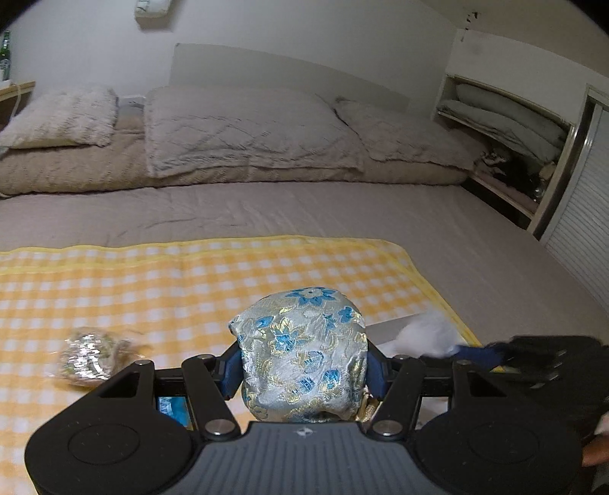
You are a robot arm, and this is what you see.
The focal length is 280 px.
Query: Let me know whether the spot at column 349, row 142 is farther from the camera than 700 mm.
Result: Yep
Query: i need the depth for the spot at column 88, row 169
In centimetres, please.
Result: About 51.7 cm
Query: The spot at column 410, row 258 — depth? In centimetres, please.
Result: About 61.9 cm
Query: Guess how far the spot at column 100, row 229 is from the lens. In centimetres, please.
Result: About 45.8 cm
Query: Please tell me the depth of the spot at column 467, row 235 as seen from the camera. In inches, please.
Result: About 32.4 in
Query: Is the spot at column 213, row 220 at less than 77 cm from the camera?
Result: Yep
